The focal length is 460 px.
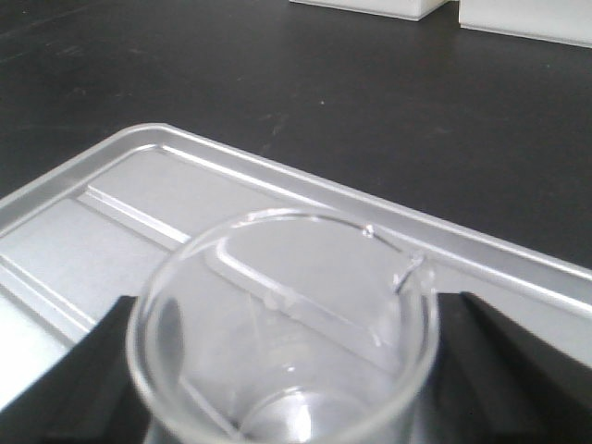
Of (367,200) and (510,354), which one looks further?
(367,200)

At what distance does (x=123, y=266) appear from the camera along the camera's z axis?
168 mm

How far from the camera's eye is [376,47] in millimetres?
332

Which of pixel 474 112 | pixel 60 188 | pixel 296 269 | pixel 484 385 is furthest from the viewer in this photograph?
pixel 474 112

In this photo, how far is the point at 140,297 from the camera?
9.9cm

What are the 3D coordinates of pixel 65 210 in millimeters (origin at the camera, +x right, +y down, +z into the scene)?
(-98, 1, 197)

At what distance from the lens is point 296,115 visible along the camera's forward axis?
0.26 metres

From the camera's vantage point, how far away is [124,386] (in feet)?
0.24

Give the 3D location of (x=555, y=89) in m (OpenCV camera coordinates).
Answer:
(0.149, -0.068, 0.265)

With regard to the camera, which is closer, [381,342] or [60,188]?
[381,342]

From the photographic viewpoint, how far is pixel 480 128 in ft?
0.78

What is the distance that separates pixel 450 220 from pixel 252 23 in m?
0.29

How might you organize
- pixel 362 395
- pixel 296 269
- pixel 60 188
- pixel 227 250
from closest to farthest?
pixel 362 395 → pixel 296 269 → pixel 227 250 → pixel 60 188

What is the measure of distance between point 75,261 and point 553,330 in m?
0.16

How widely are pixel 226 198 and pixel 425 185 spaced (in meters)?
0.09

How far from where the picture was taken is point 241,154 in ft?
0.73

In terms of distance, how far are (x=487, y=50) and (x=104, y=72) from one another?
0.27m

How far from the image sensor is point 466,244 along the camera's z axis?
0.17 meters

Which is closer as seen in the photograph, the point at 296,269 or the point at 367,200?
the point at 296,269

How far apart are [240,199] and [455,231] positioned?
3.45 inches

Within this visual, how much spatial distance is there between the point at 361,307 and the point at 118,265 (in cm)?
8.9

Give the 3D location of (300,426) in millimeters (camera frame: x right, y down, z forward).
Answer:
(1, 56, 117)

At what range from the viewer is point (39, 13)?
1.530 ft
